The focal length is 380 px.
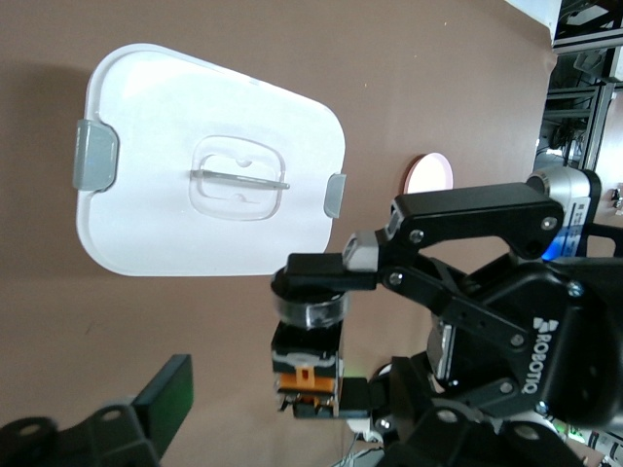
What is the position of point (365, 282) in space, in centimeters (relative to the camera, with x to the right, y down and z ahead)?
(2.5, 2.2, 18.9)

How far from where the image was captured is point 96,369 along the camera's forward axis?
53.9 centimetres

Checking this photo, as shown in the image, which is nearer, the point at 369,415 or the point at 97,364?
the point at 369,415

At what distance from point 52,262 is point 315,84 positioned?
1.618 feet

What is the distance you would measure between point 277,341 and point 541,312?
5.26 inches

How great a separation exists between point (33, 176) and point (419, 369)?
1.581 ft

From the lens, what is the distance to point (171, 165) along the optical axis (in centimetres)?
39.6

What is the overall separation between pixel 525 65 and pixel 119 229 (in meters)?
1.209

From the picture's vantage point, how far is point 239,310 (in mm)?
670

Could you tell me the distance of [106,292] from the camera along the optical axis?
52.5 centimetres

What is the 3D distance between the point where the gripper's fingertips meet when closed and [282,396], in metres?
0.064

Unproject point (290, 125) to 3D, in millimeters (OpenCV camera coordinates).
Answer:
(-30, -142, 474)

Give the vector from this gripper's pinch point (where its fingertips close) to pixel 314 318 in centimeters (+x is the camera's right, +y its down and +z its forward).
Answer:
(1.0, -2.2, 2.3)

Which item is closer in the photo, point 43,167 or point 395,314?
point 43,167

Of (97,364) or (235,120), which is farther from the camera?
(97,364)

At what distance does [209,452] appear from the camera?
27.35 inches

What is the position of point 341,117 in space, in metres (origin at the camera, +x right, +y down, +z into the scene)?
(0.051, -0.230, 0.720)

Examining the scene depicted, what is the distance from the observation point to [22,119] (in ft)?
1.411

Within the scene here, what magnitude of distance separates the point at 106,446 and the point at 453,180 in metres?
1.023

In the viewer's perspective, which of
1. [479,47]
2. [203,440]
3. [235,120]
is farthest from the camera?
[479,47]

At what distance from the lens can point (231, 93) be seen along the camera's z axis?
0.420 meters

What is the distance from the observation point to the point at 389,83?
78.0cm

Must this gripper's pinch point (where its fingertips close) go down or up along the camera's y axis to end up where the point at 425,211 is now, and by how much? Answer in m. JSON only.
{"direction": "up", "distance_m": 0.075}

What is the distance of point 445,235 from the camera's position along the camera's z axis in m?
0.182

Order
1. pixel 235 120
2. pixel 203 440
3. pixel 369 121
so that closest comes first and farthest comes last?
pixel 235 120 < pixel 203 440 < pixel 369 121

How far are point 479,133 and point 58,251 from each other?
1006 millimetres

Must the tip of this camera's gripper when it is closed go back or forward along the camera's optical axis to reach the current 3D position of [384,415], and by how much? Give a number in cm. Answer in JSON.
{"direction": "forward", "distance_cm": 4.6}
